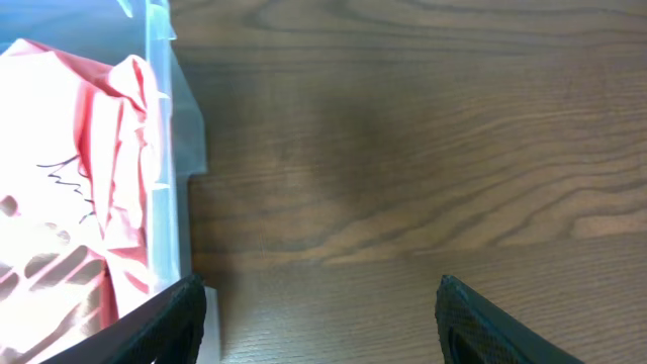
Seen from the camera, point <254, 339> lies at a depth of 0.263 m.
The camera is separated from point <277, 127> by 0.315 m.
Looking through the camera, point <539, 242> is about 0.292 m away.
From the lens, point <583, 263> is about 0.287 m away.
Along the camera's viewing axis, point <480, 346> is 0.070 m out.
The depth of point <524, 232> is 0.294 m.
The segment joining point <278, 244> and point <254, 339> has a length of 0.078 m.
